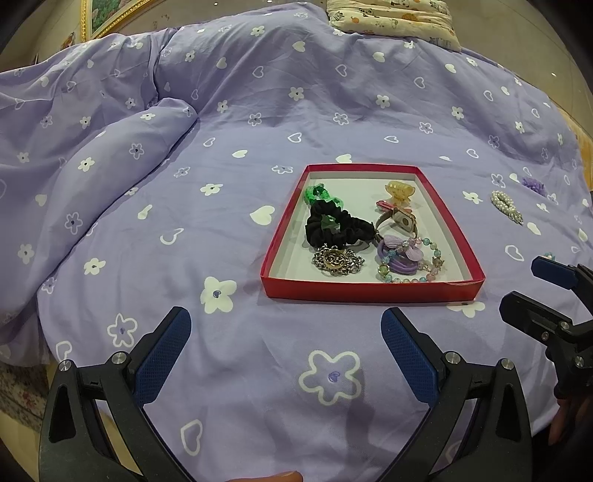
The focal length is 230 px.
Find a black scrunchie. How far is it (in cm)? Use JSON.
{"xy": [353, 228], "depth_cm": 26.3}
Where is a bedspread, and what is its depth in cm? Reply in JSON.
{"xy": [184, 136], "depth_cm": 62.6}
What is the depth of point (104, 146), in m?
0.39
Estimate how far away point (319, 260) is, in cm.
23.8
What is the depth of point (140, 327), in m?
0.20
